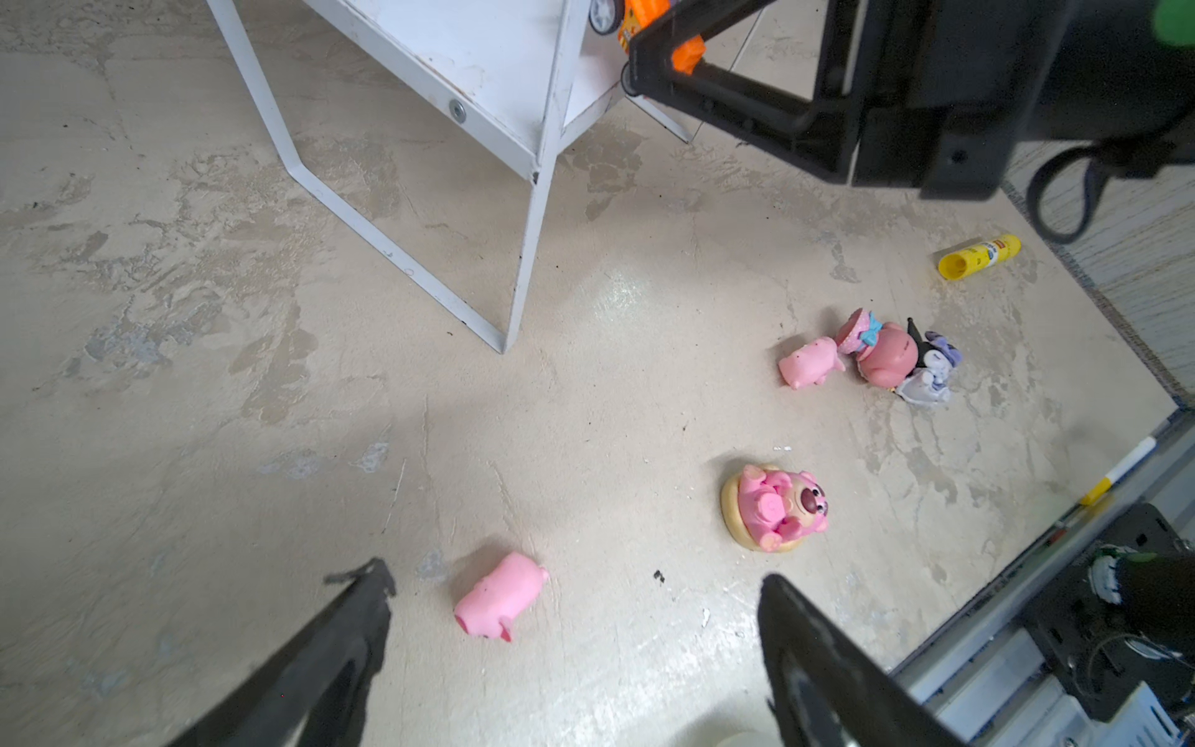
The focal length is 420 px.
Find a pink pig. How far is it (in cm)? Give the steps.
Position in the image: (501, 595)
Opposite edges: (476, 582), (524, 610)
Span in the image = √((524 - 476)² + (610 - 582)²) = 56 px
True span ≈ 2.8 cm
Distance from the camera = focal length · true span / span in the image = 420 · 2.8 / 56 = 21.0 cm
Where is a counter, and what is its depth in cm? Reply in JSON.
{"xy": [193, 453], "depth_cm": 23.2}
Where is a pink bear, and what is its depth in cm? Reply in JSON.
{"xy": [775, 508], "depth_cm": 26.0}
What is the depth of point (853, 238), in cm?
42.1
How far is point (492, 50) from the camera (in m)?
0.160
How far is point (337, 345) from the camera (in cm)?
27.1
